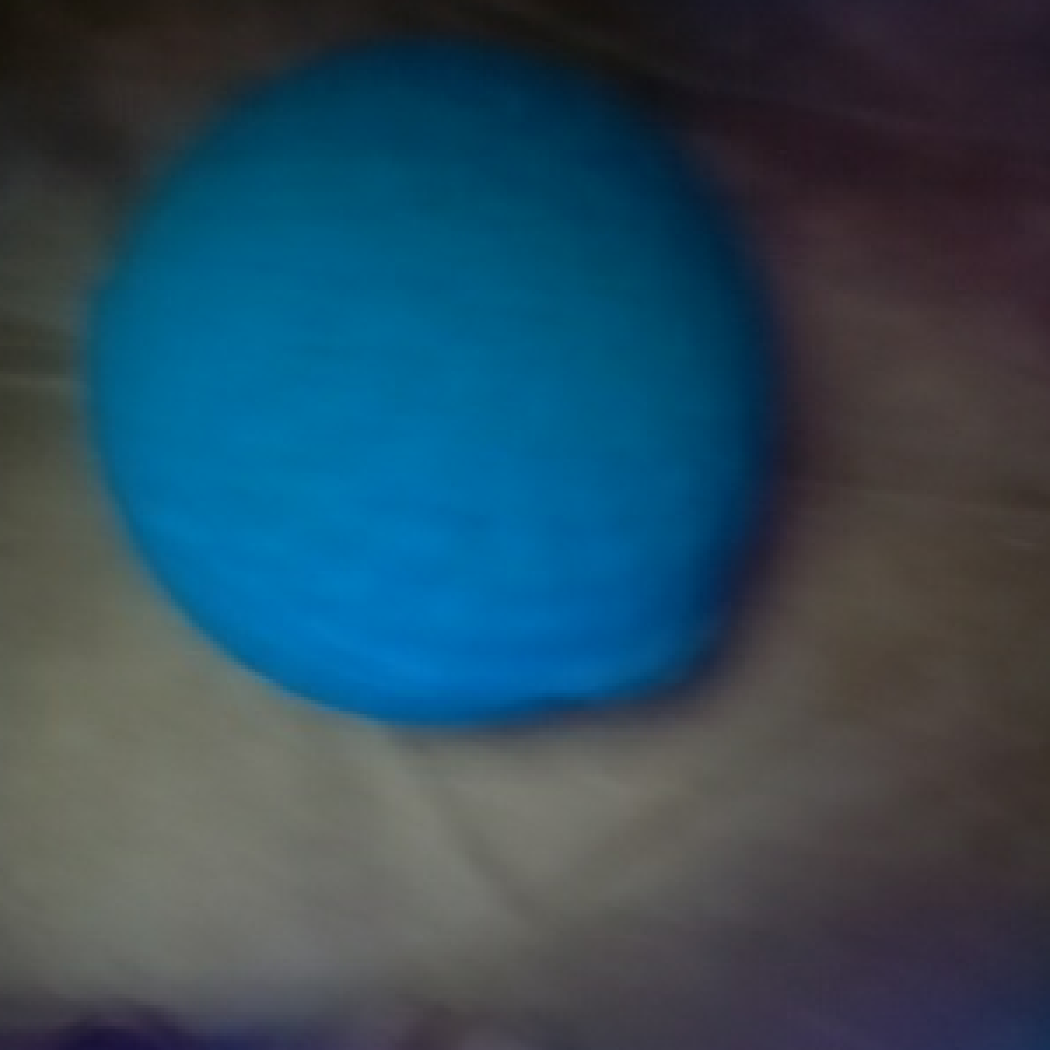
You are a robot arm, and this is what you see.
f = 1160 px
- gripper opening for the blue ball: 1.6 in
- measured depth of the blue ball: 2.4 in
